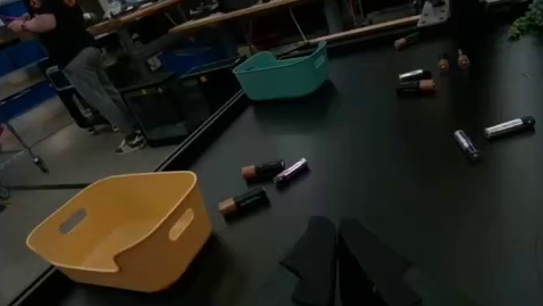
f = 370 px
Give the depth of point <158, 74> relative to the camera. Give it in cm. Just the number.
313.3
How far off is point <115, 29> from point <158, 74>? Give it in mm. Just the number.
728
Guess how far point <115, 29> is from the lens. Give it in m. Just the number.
3.440
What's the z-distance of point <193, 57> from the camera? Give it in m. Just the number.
3.312
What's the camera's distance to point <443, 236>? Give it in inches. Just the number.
9.9
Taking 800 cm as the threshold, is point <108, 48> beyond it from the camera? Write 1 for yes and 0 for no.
0
